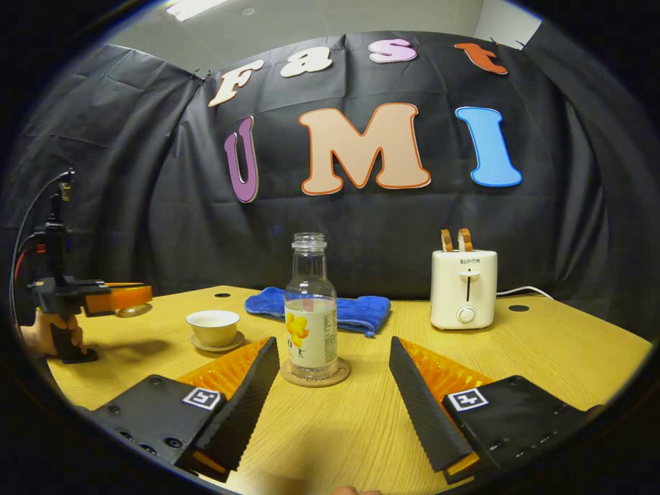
Before the grasp: does the bottle fit within a 4 inches grip aperture? Write 1 for yes and 0 for no.
1
Of the blue towel and the white toaster, which lies nearer to the camera?
the white toaster
Find the distance between the round coaster @ 344,368 and the camera. Round it. Write numbers in words.
eleven inches
What's the camera depth reading for the bottle? Round it. Write numbers in words.
ten inches
